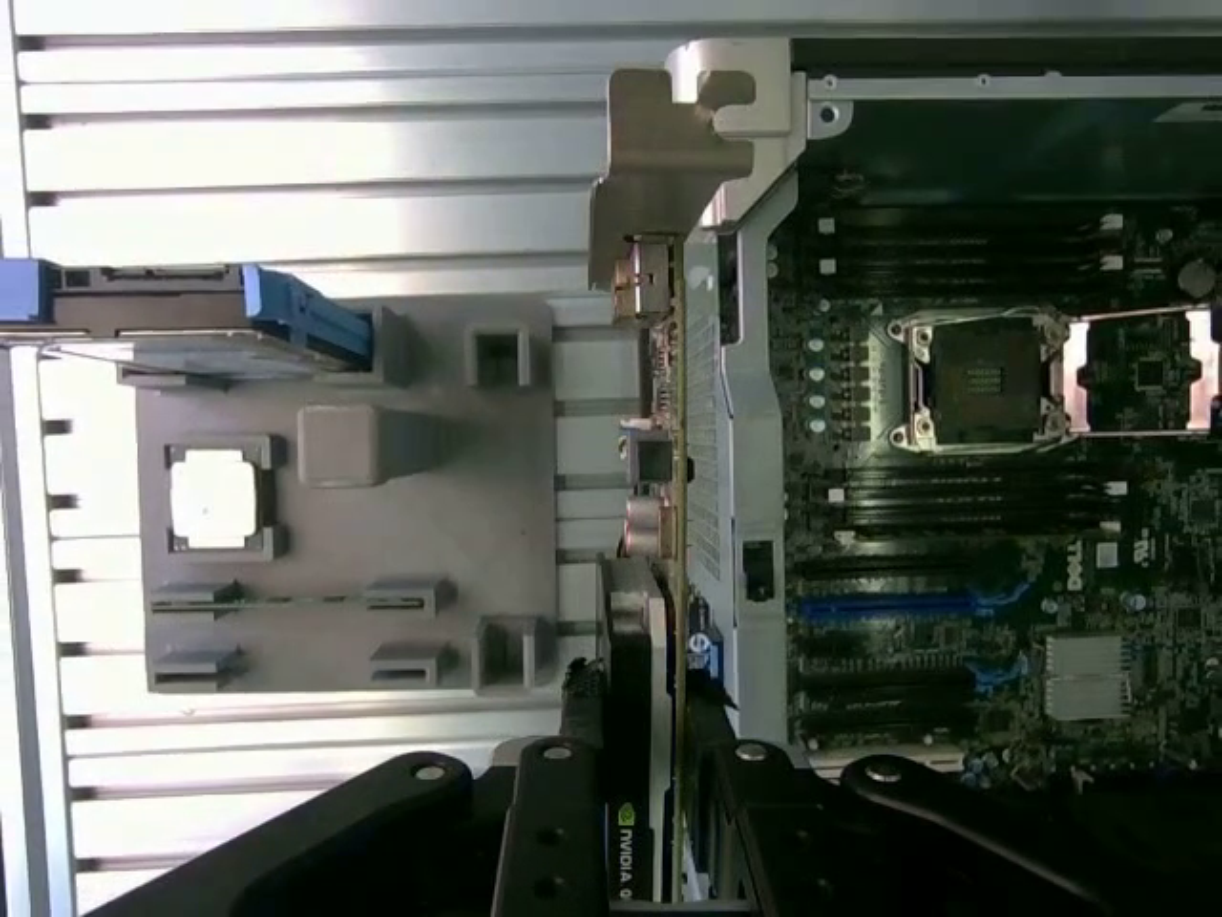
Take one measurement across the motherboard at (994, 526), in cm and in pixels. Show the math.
Physical span ≈ 30.7 cm
Opposite edges: (994, 207), (994, 786)
Span in pixels = 786 - 207 = 579 px
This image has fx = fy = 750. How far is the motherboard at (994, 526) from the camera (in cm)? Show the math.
Distance = focal length · physical span / span in pixels = 750 · 30.7 / 579 = 39.8 cm
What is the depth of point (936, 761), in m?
0.390
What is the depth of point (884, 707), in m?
0.399
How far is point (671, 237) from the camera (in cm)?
14.4
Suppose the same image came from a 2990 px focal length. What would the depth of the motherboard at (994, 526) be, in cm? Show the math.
Distance = focal length · physical span / span in pixels = 2990 · 30.7 / 579 = 158.5 cm
